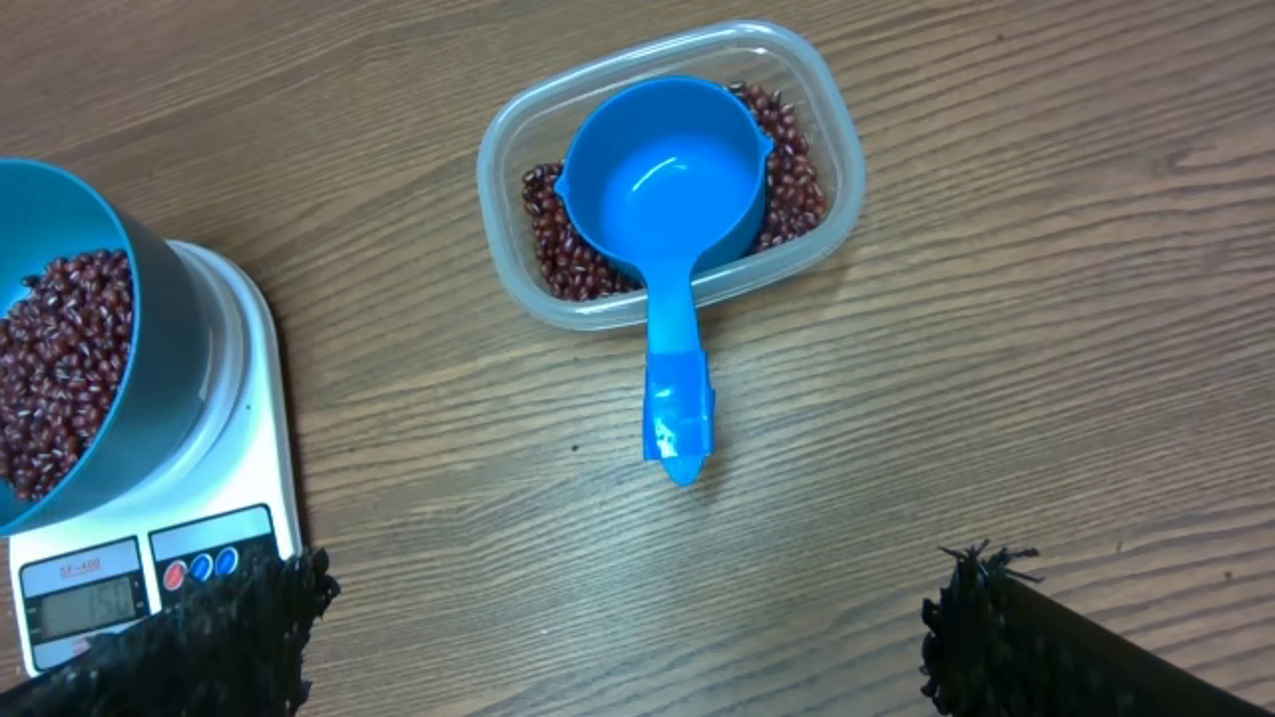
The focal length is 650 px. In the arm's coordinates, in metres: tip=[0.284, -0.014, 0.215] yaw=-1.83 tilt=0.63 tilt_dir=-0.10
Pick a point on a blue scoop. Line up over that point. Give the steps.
Blue scoop: at (668, 180)
Spot straight below the gripper: (686, 516)
Error right in the picture ≈ -0.006 m
Error up in the picture ≈ 0.161 m
Picture right, in the arm's axes = (cos(yaw), sin(yaw)) = (cos(-1.83), sin(-1.83)) = (-0.256, -0.967)
Picture up, in the arm's axes = (-sin(yaw), cos(yaw)) = (0.967, -0.256)
Move = error right × picture right + error up × picture up = -0.006 × (-0.256, -0.967) + 0.161 × (0.967, -0.256) = (0.157, -0.035) m
Target = tip + move = (0.284, -0.014) + (0.157, -0.035) = (0.441, -0.049) m
Length of the move = √(0.157² + (-0.035)²) = 0.161 m
Lined up before moving (within 0.02 m)? 0.161 ≥ 0.02, so no
